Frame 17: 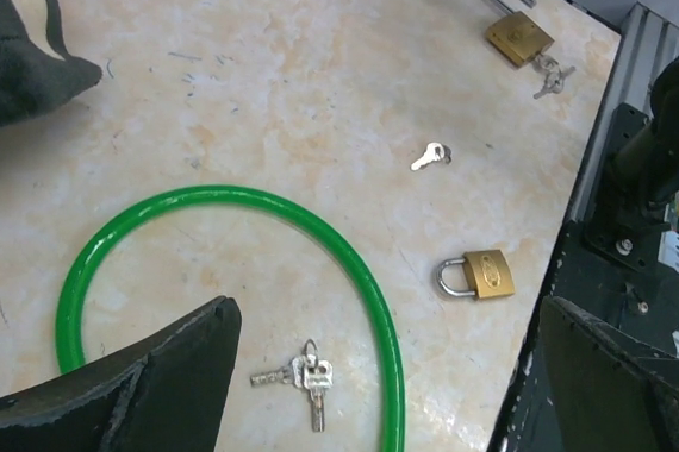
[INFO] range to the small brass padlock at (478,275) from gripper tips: 23 cm.
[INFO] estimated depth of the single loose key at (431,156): 43 cm.
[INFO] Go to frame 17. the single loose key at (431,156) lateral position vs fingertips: 3 cm to the right.
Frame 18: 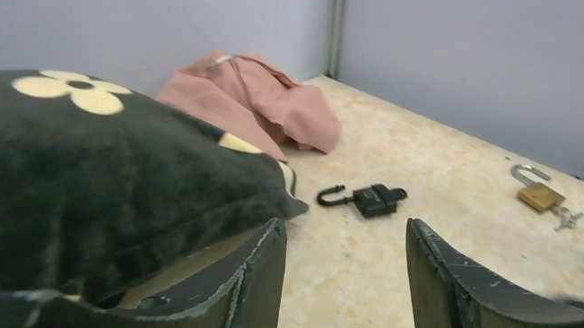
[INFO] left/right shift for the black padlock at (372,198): 4 cm to the right.
